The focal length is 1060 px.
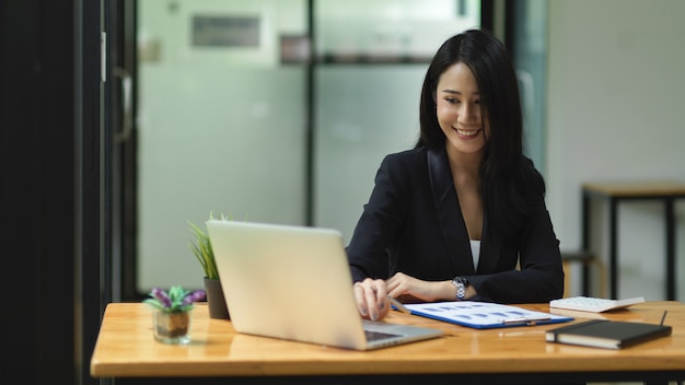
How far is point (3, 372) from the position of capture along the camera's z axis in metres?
2.50

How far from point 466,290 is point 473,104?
469 millimetres

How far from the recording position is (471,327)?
2086mm

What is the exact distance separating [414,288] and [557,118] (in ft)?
10.6

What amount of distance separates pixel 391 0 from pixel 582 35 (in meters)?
1.35

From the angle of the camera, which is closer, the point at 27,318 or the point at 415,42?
the point at 27,318

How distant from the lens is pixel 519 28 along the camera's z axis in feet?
19.5

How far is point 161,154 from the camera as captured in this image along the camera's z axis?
643 cm

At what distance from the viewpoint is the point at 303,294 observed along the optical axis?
6.13ft

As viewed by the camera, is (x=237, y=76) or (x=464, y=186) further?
(x=237, y=76)

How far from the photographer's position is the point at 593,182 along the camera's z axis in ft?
17.8

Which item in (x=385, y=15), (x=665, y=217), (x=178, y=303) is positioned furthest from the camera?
(x=385, y=15)

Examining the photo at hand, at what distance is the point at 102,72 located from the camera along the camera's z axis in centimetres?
316

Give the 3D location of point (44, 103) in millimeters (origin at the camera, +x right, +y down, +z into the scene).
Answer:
(-726, -217, 2570)

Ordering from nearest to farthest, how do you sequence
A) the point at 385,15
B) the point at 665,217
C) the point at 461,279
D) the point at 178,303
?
the point at 178,303 < the point at 461,279 < the point at 665,217 < the point at 385,15

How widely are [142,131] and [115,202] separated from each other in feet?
2.69

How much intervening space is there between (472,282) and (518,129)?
439mm

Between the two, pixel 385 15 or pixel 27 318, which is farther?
pixel 385 15

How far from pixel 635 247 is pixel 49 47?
364 centimetres

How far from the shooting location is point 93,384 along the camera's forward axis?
2.94m

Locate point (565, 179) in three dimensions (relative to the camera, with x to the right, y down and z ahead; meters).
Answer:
(1.15, -0.06, 5.43)

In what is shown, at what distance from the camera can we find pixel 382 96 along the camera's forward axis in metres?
6.33

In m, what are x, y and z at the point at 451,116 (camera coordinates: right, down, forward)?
(0.27, -0.19, 2.65)
